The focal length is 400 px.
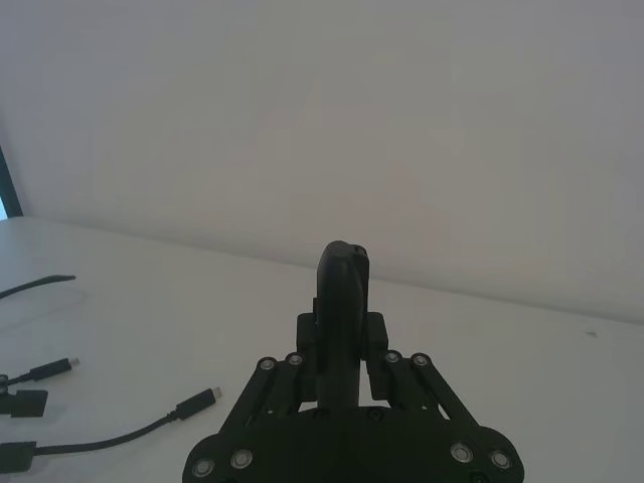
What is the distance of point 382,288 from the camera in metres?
0.449

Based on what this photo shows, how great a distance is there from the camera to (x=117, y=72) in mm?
515

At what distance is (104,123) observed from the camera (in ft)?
1.829

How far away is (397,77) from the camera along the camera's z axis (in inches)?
15.77

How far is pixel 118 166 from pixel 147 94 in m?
0.130

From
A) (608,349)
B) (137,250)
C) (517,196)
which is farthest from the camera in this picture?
(137,250)

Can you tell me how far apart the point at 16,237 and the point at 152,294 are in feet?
1.006

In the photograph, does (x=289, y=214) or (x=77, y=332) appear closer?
(x=77, y=332)

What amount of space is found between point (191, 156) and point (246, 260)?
157 mm

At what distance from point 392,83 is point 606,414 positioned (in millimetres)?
343

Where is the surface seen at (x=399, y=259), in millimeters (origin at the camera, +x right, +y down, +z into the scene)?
(97, 21, 482)

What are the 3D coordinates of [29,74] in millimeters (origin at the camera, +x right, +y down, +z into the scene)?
(-420, -241, 568)

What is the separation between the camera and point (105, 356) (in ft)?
1.132

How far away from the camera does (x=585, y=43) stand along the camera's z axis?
34.1 cm

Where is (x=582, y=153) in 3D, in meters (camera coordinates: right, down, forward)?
(0.250, -0.084, 0.374)

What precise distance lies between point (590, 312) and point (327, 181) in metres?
0.327

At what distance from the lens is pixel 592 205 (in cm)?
38.9

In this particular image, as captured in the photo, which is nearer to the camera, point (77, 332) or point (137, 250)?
point (77, 332)

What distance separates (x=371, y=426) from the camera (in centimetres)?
10.6

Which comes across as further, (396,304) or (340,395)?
(396,304)

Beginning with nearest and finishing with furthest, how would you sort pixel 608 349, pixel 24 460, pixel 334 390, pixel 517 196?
pixel 334 390 → pixel 24 460 → pixel 608 349 → pixel 517 196

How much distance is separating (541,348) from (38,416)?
0.410 metres

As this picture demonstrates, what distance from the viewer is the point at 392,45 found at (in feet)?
1.281
